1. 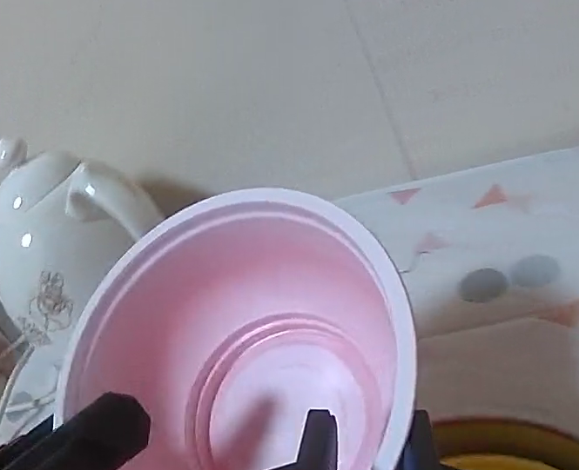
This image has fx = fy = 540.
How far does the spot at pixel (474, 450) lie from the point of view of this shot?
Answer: The spot at pixel (474, 450) sits 176 mm from the camera.
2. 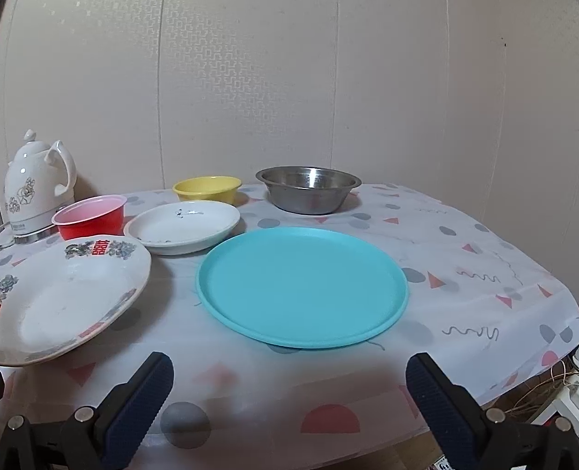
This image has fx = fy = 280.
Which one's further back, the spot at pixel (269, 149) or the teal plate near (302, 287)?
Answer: When the spot at pixel (269, 149) and the teal plate near (302, 287) are compared by camera distance, the farther is the spot at pixel (269, 149).
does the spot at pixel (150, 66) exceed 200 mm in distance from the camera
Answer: Yes
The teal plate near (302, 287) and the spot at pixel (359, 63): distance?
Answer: Between the teal plate near (302, 287) and the spot at pixel (359, 63), the distance is 600 mm.
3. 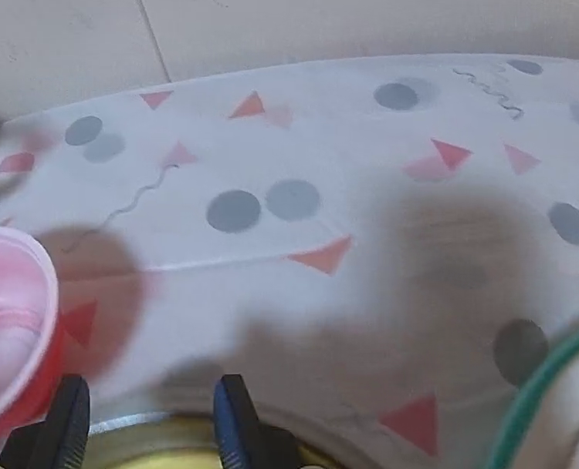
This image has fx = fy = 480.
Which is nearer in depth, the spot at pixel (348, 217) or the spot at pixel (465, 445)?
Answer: Depth-wise, of the spot at pixel (348, 217) and the spot at pixel (465, 445), the nearer is the spot at pixel (465, 445).
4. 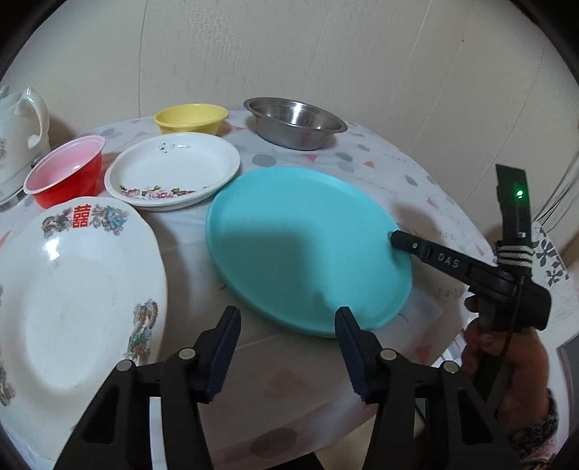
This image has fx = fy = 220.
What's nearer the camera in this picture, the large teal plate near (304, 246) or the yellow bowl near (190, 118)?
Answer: Comparing the large teal plate near (304, 246) and the yellow bowl near (190, 118), the smaller distance from the camera belongs to the large teal plate.
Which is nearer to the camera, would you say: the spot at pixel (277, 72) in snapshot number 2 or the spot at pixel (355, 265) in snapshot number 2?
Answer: Comparing the spot at pixel (277, 72) in snapshot number 2 and the spot at pixel (355, 265) in snapshot number 2, the smaller distance from the camera belongs to the spot at pixel (355, 265) in snapshot number 2.
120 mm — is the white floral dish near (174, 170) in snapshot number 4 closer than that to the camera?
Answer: No
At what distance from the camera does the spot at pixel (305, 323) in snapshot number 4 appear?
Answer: The camera is separated from the spot at pixel (305, 323) in snapshot number 4 by 147 mm.
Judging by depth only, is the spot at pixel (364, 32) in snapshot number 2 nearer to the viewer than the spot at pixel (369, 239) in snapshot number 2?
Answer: No
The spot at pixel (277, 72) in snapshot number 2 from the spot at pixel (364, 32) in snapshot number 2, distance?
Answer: As the crow flies, the spot at pixel (277, 72) in snapshot number 2 to the spot at pixel (364, 32) in snapshot number 2 is 257 mm.
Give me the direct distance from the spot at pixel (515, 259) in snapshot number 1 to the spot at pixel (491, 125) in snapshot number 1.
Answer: The distance separating the spot at pixel (515, 259) in snapshot number 1 and the spot at pixel (491, 125) in snapshot number 1 is roughly 144 mm.
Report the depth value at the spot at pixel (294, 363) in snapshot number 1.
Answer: The spot at pixel (294, 363) in snapshot number 1 lies at roughly 178 mm from the camera.
